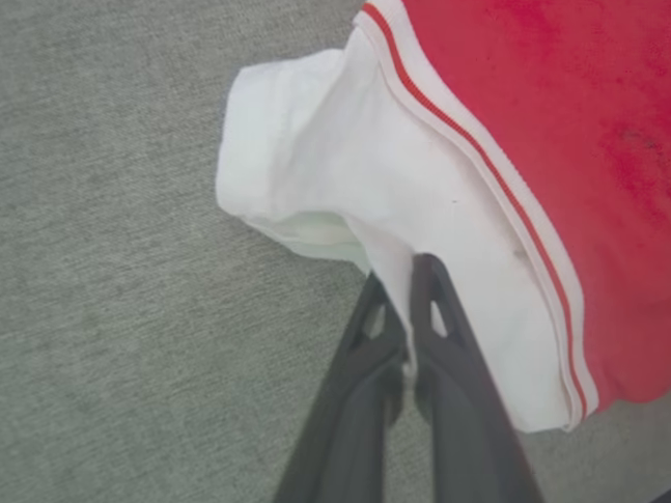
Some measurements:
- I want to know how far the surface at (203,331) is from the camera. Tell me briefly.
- Approximately 16.2 cm.
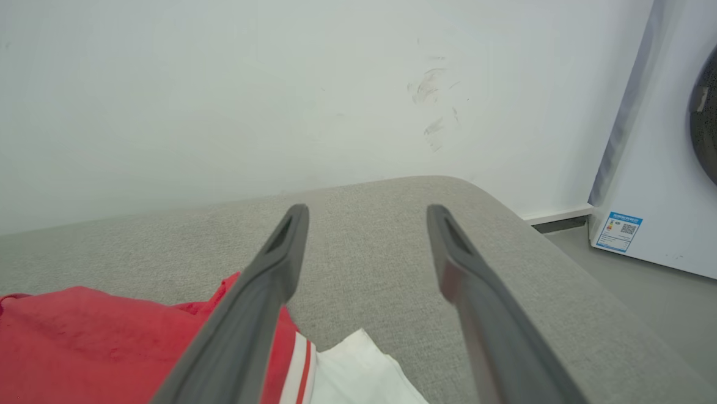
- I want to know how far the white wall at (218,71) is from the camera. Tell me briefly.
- Approximately 52.4 cm.
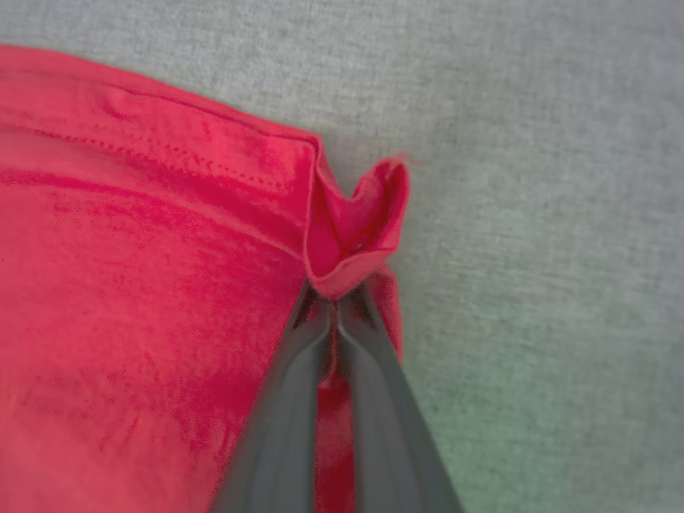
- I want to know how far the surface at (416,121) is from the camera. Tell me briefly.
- Approximately 9.2 cm.
